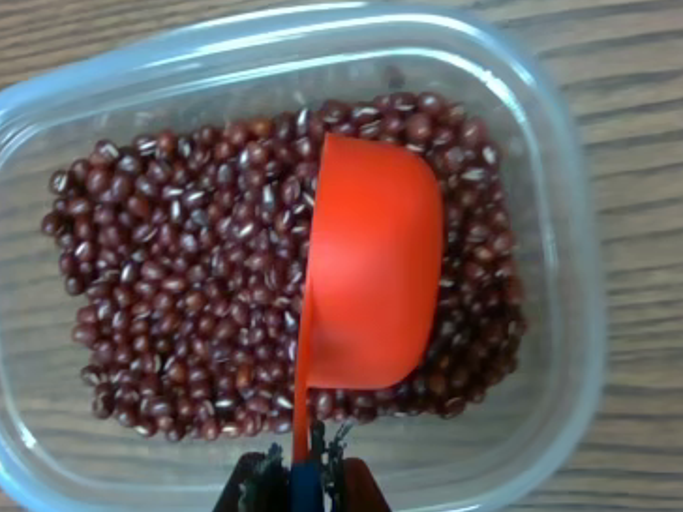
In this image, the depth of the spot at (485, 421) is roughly 0.203 meters.
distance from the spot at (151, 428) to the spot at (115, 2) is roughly 0.147 meters
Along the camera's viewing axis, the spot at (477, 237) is 0.166 meters out.
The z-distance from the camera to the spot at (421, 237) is 0.132 meters.
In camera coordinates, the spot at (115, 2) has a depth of 0.214 meters.
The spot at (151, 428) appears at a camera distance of 0.180 meters.
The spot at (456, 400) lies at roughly 0.167 meters from the camera.
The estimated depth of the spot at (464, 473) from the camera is 0.205 meters.
